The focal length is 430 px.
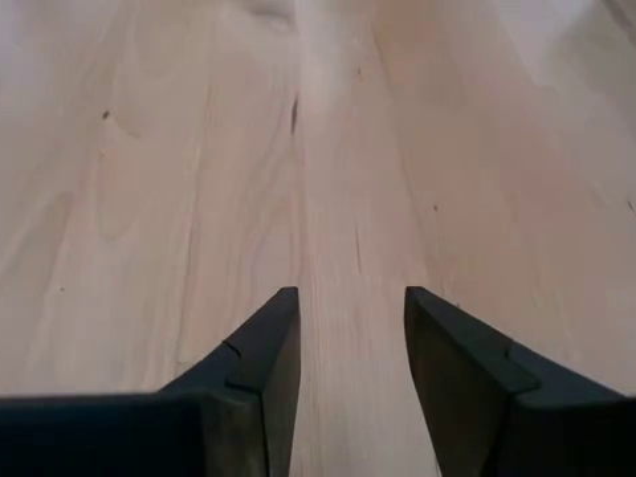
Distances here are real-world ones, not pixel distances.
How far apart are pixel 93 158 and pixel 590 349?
0.215m

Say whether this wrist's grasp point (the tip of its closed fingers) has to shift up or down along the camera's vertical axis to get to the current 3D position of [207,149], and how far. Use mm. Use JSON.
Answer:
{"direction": "up", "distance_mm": 59}

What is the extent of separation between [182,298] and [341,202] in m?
0.078

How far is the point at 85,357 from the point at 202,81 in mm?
144

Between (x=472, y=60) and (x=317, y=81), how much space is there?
0.102 meters

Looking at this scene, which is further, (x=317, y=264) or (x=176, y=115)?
(x=176, y=115)

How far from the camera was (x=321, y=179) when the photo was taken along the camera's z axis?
195mm

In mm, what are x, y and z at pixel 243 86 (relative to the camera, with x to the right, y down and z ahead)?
(-38, -78, 221)

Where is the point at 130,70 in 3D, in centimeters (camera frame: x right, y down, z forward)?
(-9.5, -8.5, 21.7)

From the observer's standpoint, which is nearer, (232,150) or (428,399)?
(428,399)

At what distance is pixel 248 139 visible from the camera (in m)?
0.202

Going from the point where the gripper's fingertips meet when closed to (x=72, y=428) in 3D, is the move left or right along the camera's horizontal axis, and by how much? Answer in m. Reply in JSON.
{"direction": "left", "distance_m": 0.028}

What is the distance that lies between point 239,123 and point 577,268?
0.539 feet

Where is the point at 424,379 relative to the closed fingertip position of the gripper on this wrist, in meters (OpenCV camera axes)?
(0.015, 0.011, -0.018)

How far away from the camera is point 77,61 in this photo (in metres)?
0.215

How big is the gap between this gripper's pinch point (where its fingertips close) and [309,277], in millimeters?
59

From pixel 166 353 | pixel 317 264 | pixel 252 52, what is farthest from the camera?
pixel 252 52

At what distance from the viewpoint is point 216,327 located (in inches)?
5.93

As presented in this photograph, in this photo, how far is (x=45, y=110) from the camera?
194mm

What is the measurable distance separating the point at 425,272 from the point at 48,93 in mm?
190

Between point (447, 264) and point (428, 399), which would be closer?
point (428, 399)

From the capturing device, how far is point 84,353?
0.139 m

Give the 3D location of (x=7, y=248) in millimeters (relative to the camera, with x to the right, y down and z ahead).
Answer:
(-114, 4, 155)

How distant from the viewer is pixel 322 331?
0.511 feet

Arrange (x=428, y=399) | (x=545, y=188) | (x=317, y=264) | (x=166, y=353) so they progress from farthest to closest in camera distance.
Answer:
(x=545, y=188) → (x=317, y=264) → (x=166, y=353) → (x=428, y=399)

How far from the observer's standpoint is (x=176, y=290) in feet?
0.511

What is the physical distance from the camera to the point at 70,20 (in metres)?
0.232
